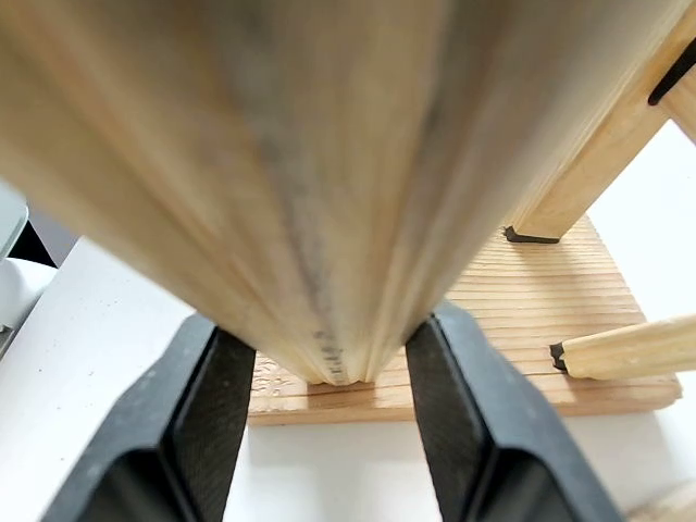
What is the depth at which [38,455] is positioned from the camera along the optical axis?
157mm

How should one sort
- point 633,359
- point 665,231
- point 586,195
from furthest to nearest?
point 665,231
point 586,195
point 633,359

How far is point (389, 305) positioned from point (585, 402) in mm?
148

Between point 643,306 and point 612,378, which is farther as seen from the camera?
point 643,306

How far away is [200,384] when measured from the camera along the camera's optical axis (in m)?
0.061

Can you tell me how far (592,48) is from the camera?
0.105ft

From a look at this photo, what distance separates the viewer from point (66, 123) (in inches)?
1.29

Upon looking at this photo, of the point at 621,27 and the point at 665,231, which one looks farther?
the point at 665,231

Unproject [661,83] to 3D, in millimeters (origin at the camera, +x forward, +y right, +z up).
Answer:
(131, 130, 80)

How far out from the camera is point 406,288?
61 mm

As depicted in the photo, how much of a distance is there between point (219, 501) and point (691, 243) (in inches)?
12.84

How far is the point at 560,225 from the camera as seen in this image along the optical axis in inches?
7.83

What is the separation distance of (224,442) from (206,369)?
0.064ft

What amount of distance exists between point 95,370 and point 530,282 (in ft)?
0.815

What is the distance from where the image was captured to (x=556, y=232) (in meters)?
0.203

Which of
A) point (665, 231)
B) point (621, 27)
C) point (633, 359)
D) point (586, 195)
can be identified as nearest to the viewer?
point (621, 27)

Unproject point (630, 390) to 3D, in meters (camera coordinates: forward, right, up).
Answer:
(0.157, 0.138, -0.053)

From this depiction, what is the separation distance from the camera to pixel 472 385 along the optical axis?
58 mm

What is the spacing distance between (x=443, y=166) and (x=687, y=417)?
23.1cm

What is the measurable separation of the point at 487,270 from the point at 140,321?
207 mm

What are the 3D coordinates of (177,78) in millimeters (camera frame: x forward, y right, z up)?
(30, -15, 18)

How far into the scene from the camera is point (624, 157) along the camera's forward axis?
6.37 inches

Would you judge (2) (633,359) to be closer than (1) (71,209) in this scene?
No
